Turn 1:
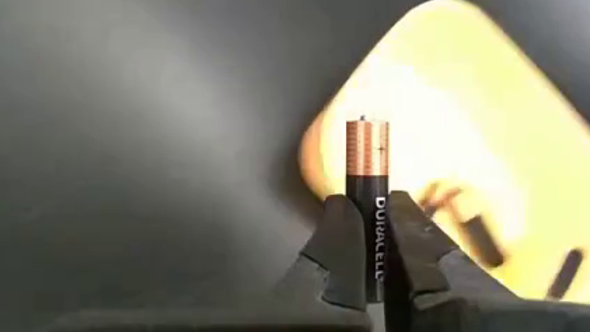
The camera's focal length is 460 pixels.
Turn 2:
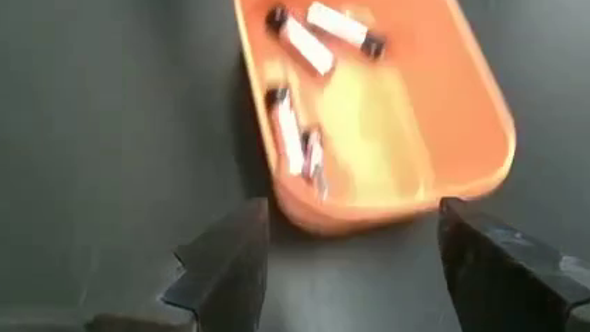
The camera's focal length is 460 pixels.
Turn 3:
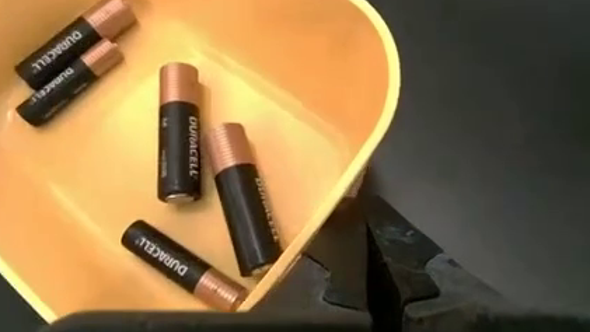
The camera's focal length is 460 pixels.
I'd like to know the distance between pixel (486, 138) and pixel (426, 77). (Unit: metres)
approx. 0.032 m
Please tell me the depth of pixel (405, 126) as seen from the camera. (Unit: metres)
approx. 0.164 m
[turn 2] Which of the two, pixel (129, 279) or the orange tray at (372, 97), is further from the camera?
the orange tray at (372, 97)
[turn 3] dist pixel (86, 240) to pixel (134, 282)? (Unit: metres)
approx. 0.025 m
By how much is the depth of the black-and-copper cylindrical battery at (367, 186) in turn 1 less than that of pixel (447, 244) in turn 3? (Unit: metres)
0.050 m
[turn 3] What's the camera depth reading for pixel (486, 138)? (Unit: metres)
approx. 0.157 m
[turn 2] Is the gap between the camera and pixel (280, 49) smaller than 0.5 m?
yes
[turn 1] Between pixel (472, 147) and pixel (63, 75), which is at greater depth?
pixel (472, 147)
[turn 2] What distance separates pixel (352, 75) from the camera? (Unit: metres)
approx. 0.266 m
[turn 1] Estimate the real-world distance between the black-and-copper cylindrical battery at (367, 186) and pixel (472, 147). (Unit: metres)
approx. 0.183 m
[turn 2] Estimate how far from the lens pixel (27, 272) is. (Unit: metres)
approx. 0.199 m
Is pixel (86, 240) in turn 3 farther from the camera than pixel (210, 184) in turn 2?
no
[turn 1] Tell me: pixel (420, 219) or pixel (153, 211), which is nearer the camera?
pixel (420, 219)
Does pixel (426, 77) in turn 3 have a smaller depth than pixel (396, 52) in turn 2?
yes
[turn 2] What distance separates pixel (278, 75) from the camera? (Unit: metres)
approx. 0.257 m
